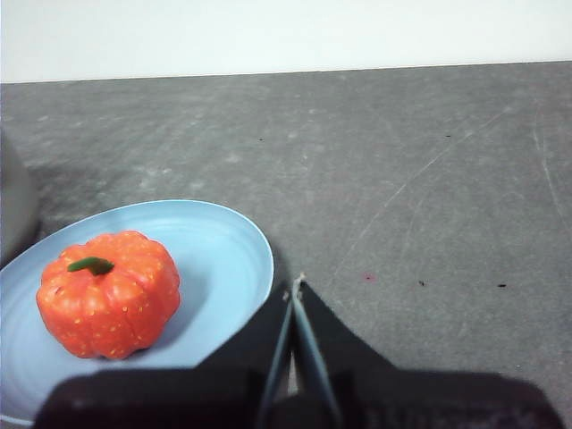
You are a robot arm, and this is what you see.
**Please determine whether point <12, 400> is closer to the camera than point <221, 349>.**
No

**What depth does the camera see point <260, 182> at (cm)? Just the number.**
41.9

**Okay, point <318, 259> versus point <401, 92>: which one's closer to the camera?**
point <318, 259>

**the camera and point <4, 393> more than 40 cm apart?**
No

**Length of the straight line joining point <4, 393> and point <318, 259> (cm)? Just the number.**
21.5

